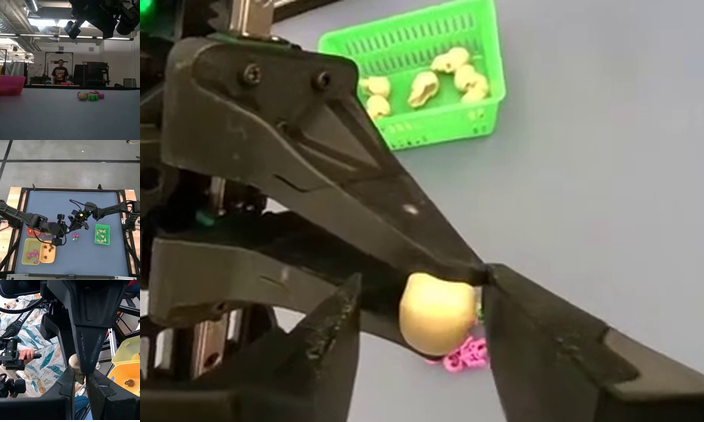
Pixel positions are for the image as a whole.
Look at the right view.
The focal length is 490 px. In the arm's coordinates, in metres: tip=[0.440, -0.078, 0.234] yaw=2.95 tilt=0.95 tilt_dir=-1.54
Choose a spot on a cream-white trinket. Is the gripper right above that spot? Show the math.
Cream-white trinket: pixel (433, 316)
Spot straight below the gripper: (419, 296)
Gap right in the image: about 0.005 m
Gap up in the image: about -0.008 m
Image right, in the arm's axes = (cos(yaw), sin(yaw)) = (cos(2.95), sin(2.95)) = (-0.982, 0.190)
Image up, in the arm's axes = (-sin(yaw), cos(yaw)) = (-0.190, -0.982)
Move = gap right * image right + gap up * image up = 0.005 * (-0.982, 0.190) + (-0.008) * (-0.190, -0.982) = (-0.003, 0.009) m
New position = tip + move = (0.440, -0.078) + (-0.003, 0.009) = (0.437, -0.069) m
Distance to move = sqrt((-0.003)^2 + 0.009^2) = 0.009 m
Lined up (within 0.02 m)? 0.009 < 0.02, so yes
